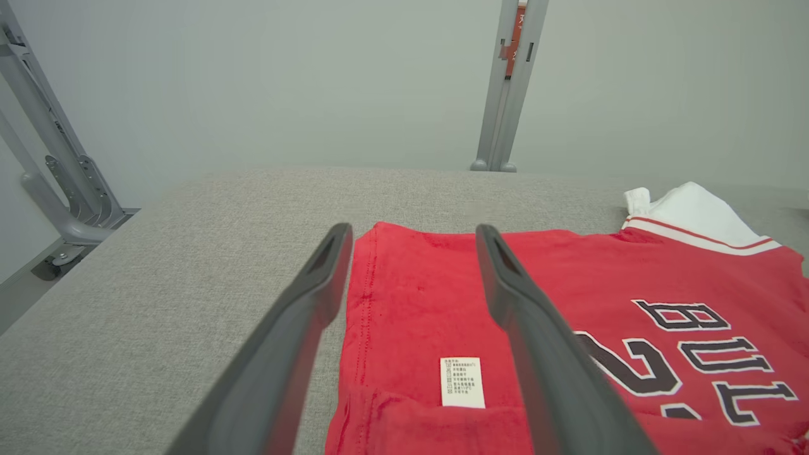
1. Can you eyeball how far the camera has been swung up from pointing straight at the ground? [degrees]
51
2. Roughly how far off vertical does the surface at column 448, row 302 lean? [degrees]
83
